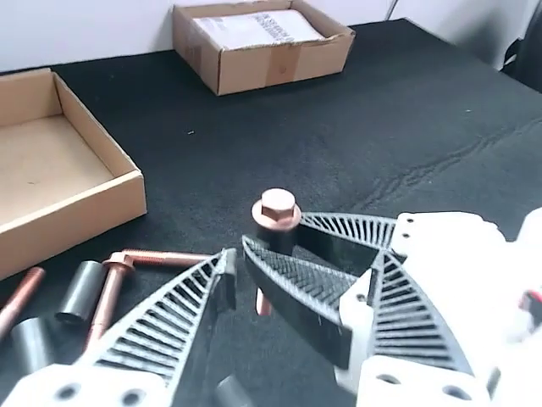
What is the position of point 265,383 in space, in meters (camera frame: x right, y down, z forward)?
(0.002, 0.127, 0.263)

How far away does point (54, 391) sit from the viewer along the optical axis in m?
0.072

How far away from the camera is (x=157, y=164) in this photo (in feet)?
1.261

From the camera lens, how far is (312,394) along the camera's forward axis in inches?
10.35

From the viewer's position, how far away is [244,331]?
0.281m

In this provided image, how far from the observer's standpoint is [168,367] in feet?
0.279

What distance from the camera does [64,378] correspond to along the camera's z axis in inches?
2.94

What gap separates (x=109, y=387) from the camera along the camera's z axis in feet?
0.239

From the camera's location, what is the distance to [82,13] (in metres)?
0.459

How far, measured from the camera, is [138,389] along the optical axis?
7.3cm
